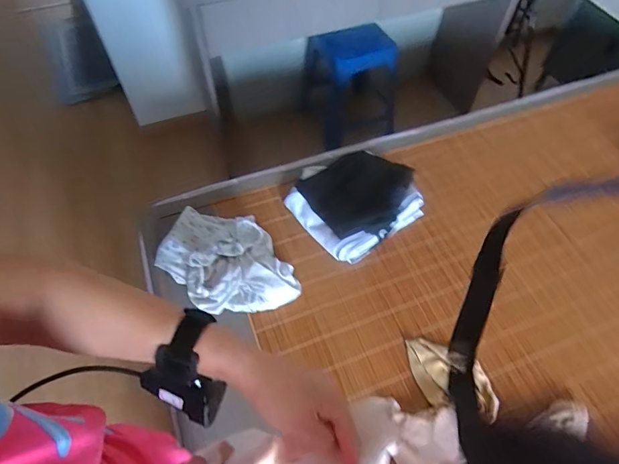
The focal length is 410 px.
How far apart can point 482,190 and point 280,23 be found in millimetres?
784

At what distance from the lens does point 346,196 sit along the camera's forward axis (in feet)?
2.963

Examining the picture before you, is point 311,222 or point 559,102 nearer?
point 311,222

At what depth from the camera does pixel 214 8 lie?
1170 millimetres

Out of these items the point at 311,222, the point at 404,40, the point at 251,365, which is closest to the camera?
the point at 251,365

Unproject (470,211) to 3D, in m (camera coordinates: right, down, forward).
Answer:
(0.404, -0.051, 1.028)

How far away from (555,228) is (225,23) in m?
1.060

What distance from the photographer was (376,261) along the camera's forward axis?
89.8 centimetres

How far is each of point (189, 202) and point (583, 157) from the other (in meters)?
1.038

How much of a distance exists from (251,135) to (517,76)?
4.464 ft

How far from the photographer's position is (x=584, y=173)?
42.10 inches

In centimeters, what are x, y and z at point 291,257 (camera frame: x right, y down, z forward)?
(-4.1, 5.8, 91.6)

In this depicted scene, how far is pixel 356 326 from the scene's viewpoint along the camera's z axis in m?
0.826

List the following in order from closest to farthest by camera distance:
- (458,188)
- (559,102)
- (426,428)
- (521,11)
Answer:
(426,428) < (458,188) < (559,102) < (521,11)

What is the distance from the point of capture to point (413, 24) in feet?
4.883

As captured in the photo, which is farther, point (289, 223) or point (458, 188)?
point (458, 188)

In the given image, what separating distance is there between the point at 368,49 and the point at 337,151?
664 millimetres

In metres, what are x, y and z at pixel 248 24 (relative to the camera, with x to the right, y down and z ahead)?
(-0.185, -0.625, 1.235)

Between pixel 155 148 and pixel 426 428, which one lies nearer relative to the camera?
pixel 426 428

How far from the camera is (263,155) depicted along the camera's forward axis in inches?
79.42

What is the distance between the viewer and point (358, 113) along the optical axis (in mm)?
1890

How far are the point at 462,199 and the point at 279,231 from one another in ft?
1.577

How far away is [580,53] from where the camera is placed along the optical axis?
1.861m
